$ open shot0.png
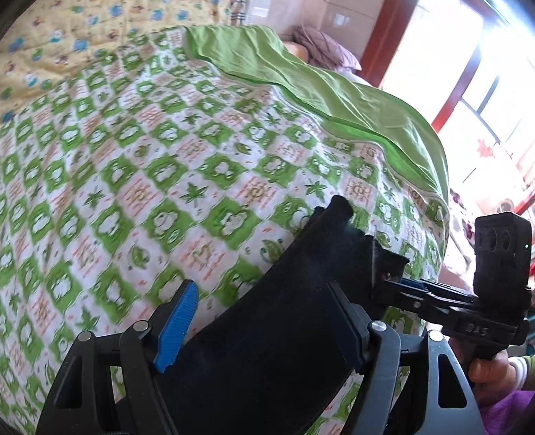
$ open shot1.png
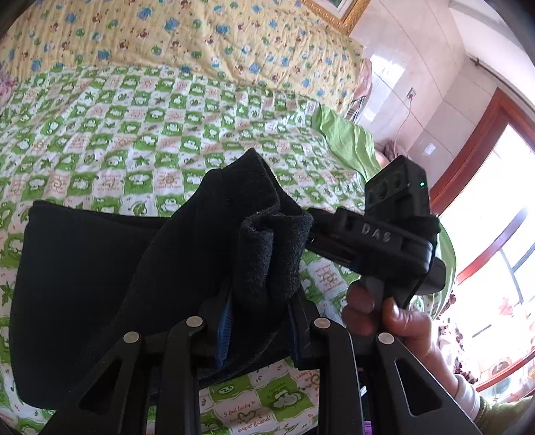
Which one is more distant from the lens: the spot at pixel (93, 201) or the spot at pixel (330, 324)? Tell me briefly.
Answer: Probably the spot at pixel (93, 201).
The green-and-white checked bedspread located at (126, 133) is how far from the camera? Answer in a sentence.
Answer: I'd estimate 280 mm.
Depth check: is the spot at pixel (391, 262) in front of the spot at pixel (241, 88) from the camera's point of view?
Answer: yes
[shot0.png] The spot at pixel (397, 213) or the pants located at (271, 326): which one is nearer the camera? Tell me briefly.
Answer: Should be the pants located at (271, 326).
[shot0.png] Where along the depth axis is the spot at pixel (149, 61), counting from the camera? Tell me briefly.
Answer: About 280 mm.
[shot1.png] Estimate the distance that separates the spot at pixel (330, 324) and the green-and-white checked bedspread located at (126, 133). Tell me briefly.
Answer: About 379 mm, straight-line.
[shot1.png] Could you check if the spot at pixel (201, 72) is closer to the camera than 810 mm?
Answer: yes
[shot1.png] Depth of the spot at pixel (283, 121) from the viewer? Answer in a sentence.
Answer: The spot at pixel (283, 121) sits about 537 mm away.
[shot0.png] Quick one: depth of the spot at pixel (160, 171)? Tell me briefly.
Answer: Approximately 206 mm.
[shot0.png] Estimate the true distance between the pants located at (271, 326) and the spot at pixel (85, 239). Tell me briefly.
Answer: Somewhere around 191 mm.
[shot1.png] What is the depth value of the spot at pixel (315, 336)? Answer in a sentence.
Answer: The camera is 70 mm from the spot at pixel (315, 336).
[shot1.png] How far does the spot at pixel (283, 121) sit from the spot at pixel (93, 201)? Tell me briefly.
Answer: Roughly 491 mm in a straight line.
